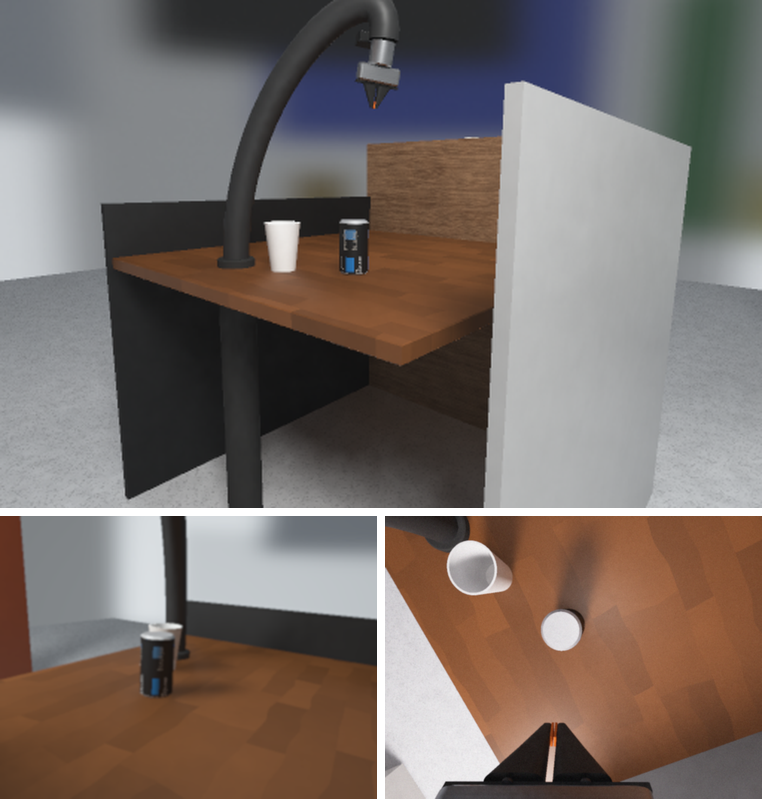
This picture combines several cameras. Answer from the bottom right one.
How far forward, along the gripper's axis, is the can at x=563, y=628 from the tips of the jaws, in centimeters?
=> The can at x=563, y=628: 24.7 cm.
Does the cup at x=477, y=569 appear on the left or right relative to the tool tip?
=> I'd say left.
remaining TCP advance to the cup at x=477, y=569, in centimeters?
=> 36.7 cm forward.
